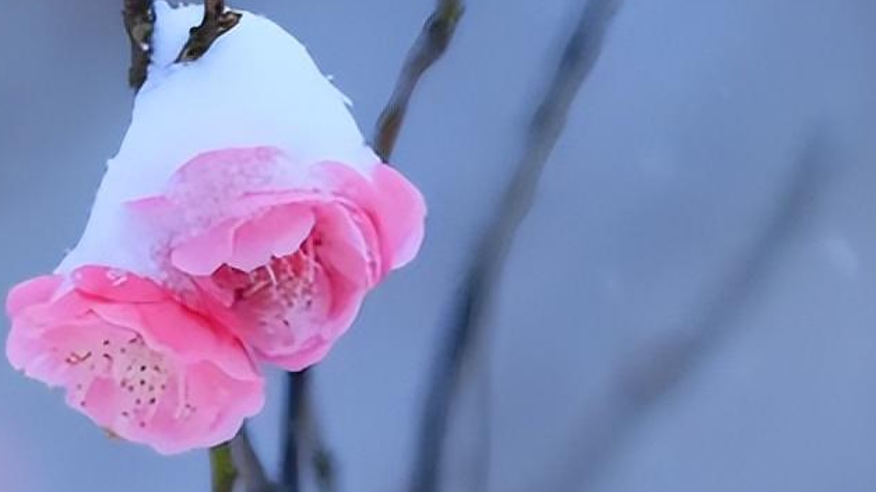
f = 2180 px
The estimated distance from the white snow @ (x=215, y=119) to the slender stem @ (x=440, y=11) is 0.028 m.
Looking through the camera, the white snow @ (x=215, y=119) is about 0.196 m away.
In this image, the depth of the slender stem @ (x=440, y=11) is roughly 0.213 m.
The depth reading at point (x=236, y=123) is 0.196 m.
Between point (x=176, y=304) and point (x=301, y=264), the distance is 0.012 m.
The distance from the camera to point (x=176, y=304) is 0.195 m.
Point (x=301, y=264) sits 0.198 m from the camera.
